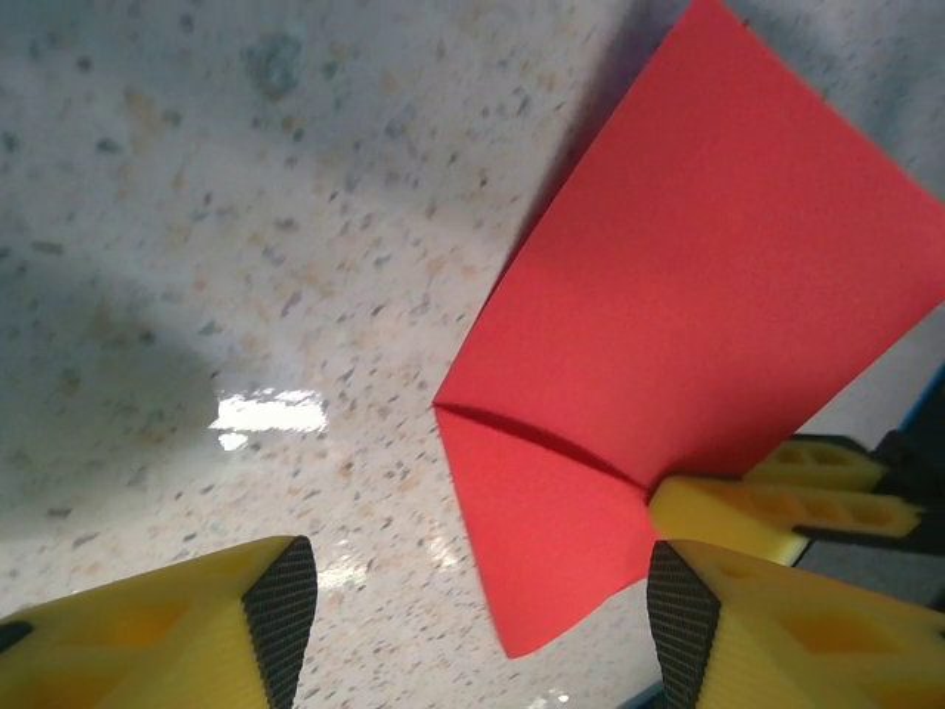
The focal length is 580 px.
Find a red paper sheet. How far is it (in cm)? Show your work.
Location: (733, 251)
Opposite edges: (468, 532), (843, 123)
Apparent size = √((843 - 468)² + (532 - 123)²) = 555 px
Physical size ≈ 13.8 cm
Depth = focal length × physical size / apparent size = 580 × 13.8 / 555 = 14.4 cm
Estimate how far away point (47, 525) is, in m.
0.091
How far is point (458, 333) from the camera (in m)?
0.126
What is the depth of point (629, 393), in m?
0.152
